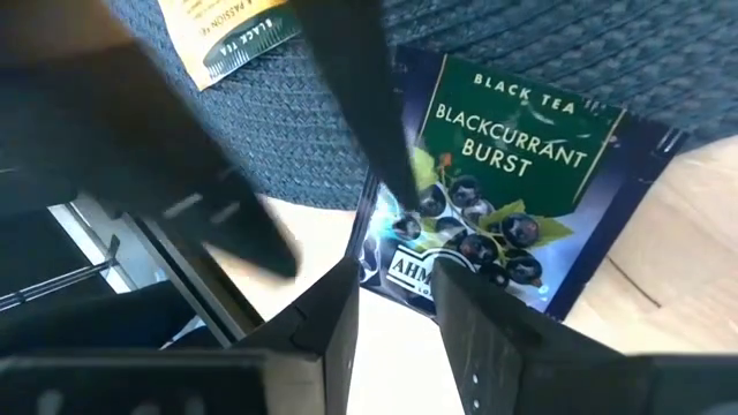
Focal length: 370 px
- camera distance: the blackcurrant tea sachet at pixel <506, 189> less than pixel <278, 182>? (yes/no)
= yes
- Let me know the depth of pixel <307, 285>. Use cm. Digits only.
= 15.3
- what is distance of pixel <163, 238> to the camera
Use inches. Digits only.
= 7.0
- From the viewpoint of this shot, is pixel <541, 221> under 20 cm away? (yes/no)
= yes
